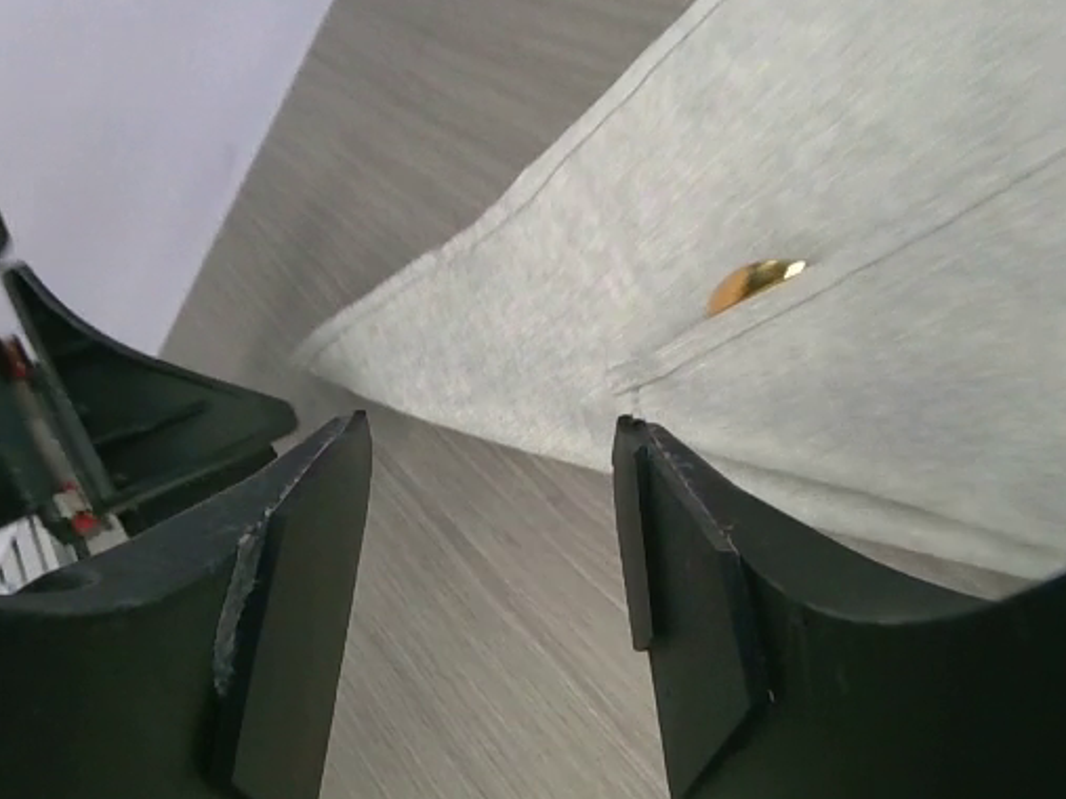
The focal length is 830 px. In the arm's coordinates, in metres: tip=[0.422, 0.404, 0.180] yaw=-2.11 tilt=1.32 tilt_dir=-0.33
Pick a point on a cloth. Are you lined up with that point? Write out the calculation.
Cloth: pixel (917, 99)
Going straight down, the gripper lands at: (809, 536)
Error right in the picture: about 0.057 m
Error up in the picture: about 0.134 m
Picture right, in the arm's axes = (cos(yaw), sin(yaw)) = (cos(-2.11), sin(-2.11)) = (-0.513, -0.858)
Picture up, in the arm's axes = (-sin(yaw), cos(yaw)) = (0.858, -0.513)
Move = error right * picture right + error up * picture up = 0.057 * (-0.513, -0.858) + 0.134 * (0.858, -0.513) = (0.086, -0.118) m
New position = tip + move = (0.422, 0.404) + (0.086, -0.118) = (0.508, 0.286) m
Length of the move = sqrt(0.086^2 + (-0.118)^2) = 0.146 m
Lined up (within 0.02 m)? 0.146 >= 0.02, so no
